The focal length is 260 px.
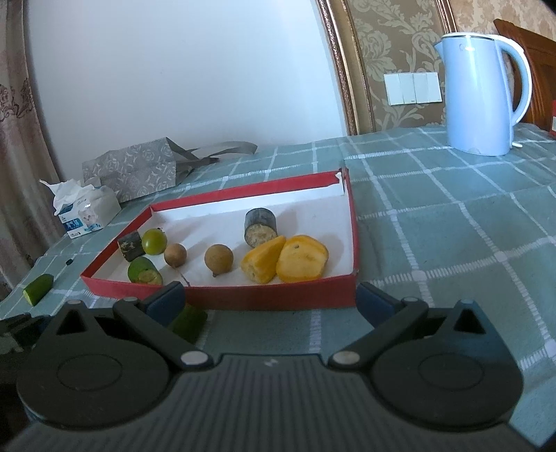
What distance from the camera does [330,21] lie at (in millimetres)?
510

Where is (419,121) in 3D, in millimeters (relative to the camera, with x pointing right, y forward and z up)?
(431, 619, 286)

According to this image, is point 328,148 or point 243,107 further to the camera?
point 243,107

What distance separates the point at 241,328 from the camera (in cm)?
19.4

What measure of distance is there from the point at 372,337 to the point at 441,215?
249mm

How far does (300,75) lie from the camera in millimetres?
687

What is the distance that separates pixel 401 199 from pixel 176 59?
31.16 inches

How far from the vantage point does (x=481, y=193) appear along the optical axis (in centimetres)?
25.7

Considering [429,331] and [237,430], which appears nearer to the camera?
[237,430]

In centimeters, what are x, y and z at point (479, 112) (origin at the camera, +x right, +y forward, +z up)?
(38.1, 32.5, 19.7)

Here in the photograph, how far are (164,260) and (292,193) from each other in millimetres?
189

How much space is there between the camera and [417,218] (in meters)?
0.26

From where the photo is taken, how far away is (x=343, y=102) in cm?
62.5

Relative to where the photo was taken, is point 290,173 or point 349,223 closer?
point 349,223

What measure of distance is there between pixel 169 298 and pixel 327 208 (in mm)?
243

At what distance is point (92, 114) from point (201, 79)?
504mm

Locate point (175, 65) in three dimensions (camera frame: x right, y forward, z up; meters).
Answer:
(-0.311, 0.701, 0.508)

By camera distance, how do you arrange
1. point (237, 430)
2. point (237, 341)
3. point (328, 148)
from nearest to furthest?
point (237, 430)
point (237, 341)
point (328, 148)

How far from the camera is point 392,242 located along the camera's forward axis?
0.23 metres

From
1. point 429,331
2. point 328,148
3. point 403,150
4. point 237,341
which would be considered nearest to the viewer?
point 429,331

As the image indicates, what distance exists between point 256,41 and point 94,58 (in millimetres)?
647

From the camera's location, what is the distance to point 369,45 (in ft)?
1.77

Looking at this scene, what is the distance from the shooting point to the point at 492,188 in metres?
0.26
